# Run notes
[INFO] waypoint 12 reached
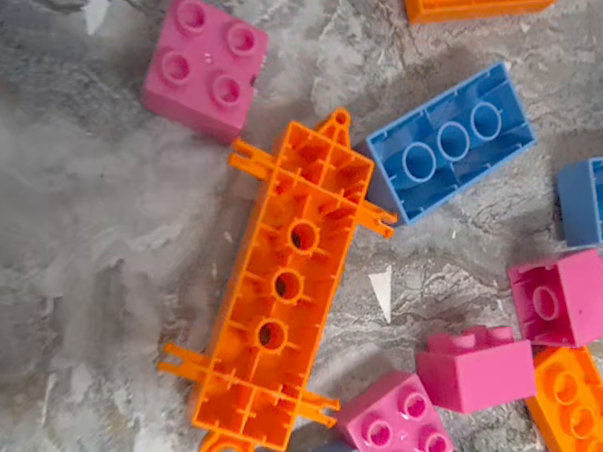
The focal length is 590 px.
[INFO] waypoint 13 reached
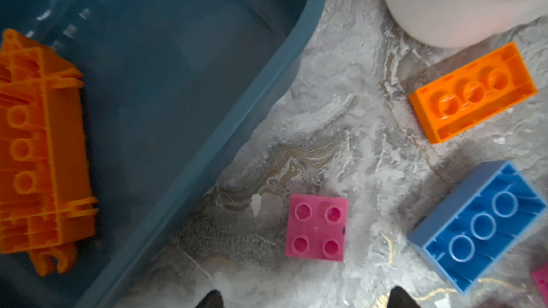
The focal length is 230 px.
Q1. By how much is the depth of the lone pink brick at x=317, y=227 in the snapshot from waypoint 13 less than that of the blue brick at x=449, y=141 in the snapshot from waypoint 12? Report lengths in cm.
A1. 9.7

